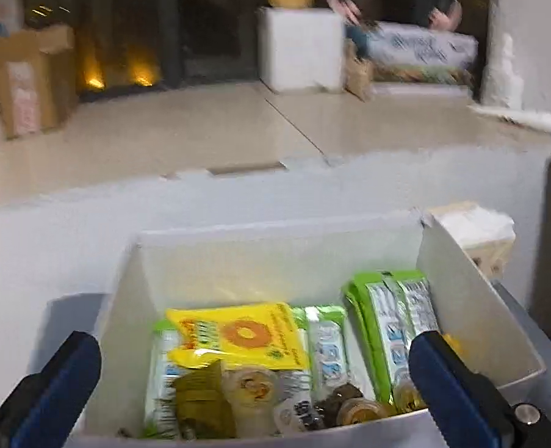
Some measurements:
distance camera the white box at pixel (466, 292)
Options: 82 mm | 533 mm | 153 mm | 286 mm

286 mm

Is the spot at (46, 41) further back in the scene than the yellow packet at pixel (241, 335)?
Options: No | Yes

Yes

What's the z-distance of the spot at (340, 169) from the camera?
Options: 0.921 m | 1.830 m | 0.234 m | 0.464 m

0.464 m

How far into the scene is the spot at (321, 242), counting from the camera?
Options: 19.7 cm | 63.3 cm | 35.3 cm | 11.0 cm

35.3 cm

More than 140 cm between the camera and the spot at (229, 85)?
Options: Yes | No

No

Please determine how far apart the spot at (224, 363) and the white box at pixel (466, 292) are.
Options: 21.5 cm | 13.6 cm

21.5 cm

